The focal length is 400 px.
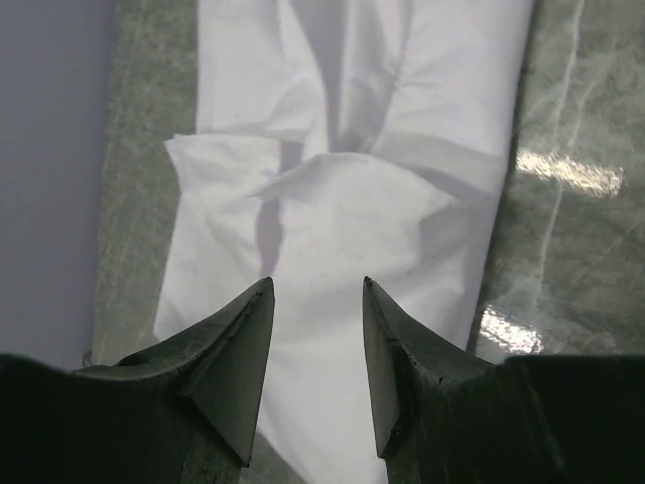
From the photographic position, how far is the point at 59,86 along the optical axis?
0.512m

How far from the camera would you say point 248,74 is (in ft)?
1.026

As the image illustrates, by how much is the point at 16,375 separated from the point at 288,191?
204 millimetres

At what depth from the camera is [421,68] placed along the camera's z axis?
209mm

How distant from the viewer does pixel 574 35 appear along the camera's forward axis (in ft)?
0.536

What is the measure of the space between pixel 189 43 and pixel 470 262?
1.115 feet

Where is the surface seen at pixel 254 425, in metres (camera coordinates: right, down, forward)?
(-0.022, 0.054, 0.115)

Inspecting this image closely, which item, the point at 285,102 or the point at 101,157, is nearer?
the point at 285,102

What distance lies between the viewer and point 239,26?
1.045ft

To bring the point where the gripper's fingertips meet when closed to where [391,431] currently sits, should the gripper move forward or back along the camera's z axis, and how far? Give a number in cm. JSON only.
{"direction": "back", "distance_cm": 7.2}

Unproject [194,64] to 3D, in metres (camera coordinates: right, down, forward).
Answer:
(-0.131, -0.168, 0.376)

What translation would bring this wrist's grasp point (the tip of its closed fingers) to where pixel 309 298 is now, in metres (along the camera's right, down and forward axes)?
(-0.007, 0.016, 0.083)

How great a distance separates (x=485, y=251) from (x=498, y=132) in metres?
0.057

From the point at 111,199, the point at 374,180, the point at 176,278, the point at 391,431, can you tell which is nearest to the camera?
the point at 391,431

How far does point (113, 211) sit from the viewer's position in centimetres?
55.4

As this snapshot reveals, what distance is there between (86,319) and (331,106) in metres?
0.640

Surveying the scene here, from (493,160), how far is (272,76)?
183 mm

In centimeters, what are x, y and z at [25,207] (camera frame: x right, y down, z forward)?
(-42.0, -4.5, 53.9)

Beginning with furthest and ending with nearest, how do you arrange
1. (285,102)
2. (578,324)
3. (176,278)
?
1. (176,278)
2. (285,102)
3. (578,324)

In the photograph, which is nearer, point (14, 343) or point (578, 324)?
point (578, 324)

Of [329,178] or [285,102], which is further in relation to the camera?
[285,102]

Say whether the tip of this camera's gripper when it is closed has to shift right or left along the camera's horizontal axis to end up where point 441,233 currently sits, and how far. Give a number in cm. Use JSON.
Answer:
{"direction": "right", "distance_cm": 5.9}

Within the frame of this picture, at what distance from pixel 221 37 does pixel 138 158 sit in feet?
0.710

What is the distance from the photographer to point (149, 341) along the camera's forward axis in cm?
49.4

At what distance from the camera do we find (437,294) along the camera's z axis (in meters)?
0.198

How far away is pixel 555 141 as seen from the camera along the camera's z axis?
0.561ft

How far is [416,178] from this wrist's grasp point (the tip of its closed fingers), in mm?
76
